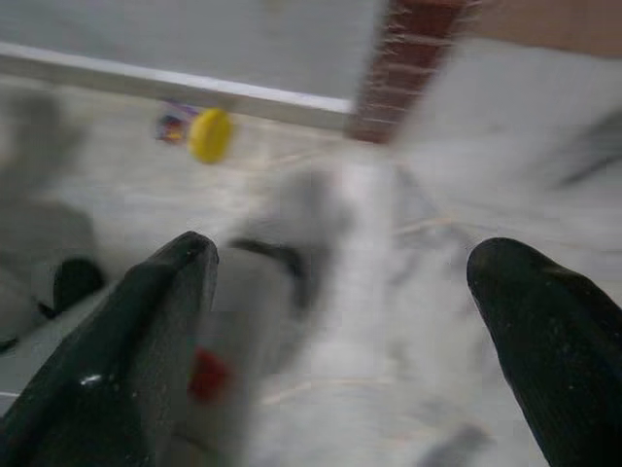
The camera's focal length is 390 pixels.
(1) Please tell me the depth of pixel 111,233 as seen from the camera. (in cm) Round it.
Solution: 64 cm
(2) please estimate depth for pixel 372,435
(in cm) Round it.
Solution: 61 cm
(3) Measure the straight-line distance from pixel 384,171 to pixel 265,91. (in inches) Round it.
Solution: 9 in
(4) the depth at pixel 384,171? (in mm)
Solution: 634 mm
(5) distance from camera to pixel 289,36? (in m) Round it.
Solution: 0.40 m
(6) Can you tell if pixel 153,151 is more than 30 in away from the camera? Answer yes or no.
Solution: no
